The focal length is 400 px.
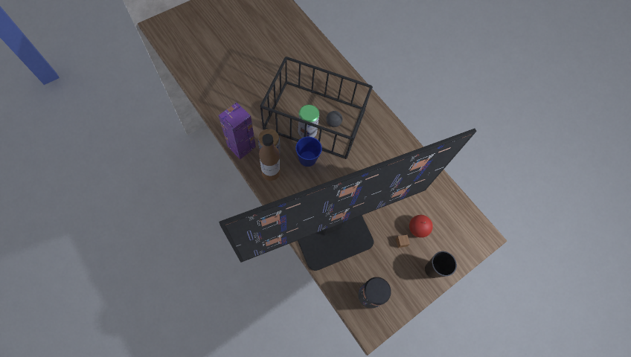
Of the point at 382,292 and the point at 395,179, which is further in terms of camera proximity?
the point at 382,292

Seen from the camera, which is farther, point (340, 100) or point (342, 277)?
point (340, 100)

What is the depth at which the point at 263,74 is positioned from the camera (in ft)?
4.826

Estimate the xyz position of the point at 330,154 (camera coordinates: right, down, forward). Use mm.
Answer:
(49, -82, 1358)

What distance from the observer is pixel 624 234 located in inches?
88.39

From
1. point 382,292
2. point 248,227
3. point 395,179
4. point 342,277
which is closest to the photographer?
point 248,227

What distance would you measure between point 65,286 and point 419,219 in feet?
5.756

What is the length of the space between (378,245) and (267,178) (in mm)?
412

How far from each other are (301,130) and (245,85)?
0.296m

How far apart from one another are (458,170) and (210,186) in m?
1.429

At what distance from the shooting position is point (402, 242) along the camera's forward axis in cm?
122.2

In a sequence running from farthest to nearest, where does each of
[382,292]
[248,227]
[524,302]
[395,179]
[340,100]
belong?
[524,302], [340,100], [382,292], [395,179], [248,227]

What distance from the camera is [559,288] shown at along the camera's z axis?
2.103 meters

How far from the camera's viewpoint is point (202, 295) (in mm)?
1977

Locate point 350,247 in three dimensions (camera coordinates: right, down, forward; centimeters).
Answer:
(10.9, 21.1, 122.6)

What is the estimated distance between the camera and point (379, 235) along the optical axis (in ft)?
4.124

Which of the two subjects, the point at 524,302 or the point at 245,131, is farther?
the point at 524,302

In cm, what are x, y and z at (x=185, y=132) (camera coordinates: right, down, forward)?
(-75.6, -26.6, 232.4)

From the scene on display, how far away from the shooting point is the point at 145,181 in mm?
2193

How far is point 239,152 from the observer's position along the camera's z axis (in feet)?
4.212

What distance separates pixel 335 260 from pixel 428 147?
512mm

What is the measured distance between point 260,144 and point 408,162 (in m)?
0.533

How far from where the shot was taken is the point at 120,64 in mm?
2482
